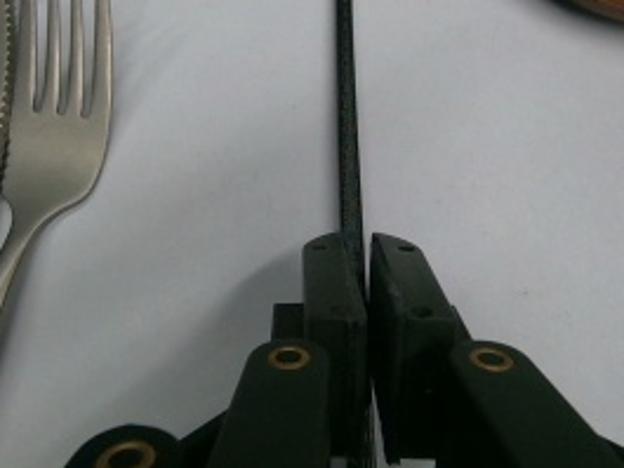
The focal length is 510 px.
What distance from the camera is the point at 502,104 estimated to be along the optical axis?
0.458 feet

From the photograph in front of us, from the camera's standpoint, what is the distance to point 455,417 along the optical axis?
0.224 ft

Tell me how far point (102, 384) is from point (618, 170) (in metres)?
0.14

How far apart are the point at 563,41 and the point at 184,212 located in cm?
11.8

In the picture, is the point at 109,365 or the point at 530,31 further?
the point at 530,31

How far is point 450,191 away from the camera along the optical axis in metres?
0.13

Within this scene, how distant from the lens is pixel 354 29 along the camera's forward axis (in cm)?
14.6

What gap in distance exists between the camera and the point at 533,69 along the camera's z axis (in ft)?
0.47

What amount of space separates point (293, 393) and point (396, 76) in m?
0.10

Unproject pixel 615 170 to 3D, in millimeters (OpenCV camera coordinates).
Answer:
(80, -17, 134)

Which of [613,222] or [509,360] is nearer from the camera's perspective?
[509,360]

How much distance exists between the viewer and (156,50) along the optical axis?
14.1 centimetres

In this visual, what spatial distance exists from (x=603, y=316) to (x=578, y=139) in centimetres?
4.8

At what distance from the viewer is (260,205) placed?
0.13m

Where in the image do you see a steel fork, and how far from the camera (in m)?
(55, 104), 0.130 m

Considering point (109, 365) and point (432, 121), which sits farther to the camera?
point (432, 121)

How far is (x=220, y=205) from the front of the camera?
12.5 centimetres

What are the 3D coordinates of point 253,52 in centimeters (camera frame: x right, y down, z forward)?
(-1.6, -5.0, 14.2)

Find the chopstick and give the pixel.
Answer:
(349, 104)
